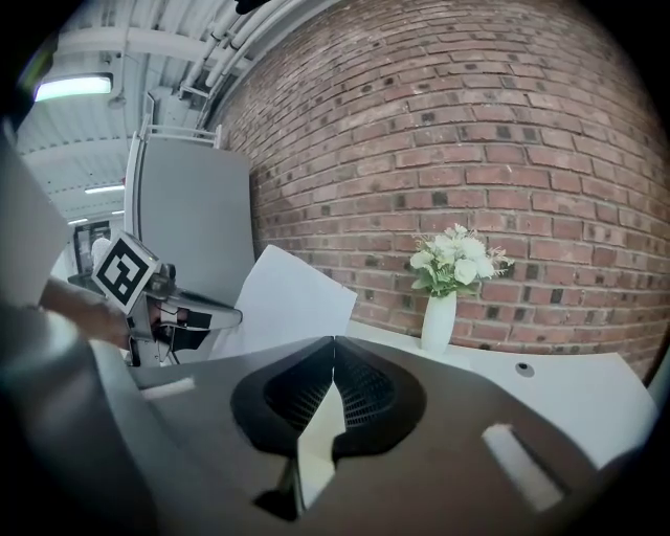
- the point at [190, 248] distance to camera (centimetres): 50.0
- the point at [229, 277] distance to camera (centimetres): 66.2
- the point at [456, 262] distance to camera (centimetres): 22.9
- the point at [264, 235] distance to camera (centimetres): 79.9
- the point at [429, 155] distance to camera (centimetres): 33.1
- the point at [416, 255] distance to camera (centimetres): 31.8
